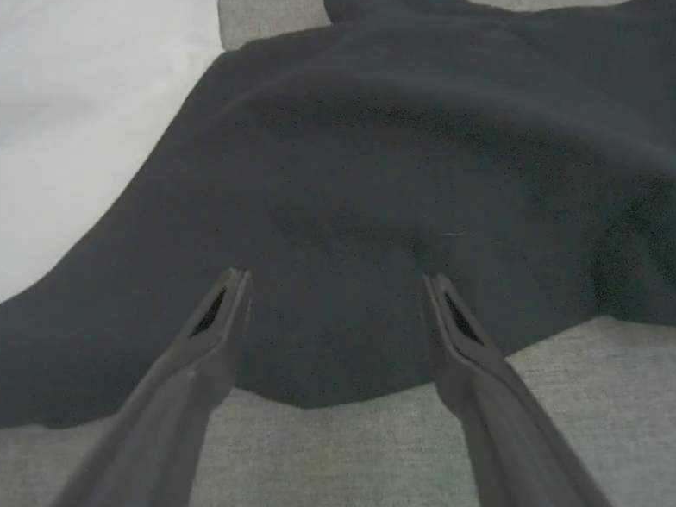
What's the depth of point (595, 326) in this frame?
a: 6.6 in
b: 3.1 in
a
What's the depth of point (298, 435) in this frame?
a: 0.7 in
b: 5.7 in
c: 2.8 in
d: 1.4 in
b
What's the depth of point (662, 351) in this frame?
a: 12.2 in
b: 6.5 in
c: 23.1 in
b
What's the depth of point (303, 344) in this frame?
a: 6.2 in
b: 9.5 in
a
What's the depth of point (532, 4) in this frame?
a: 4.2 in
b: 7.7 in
b
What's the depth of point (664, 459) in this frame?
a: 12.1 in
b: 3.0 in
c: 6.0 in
c
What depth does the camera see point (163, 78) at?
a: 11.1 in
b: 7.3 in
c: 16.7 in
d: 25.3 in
b
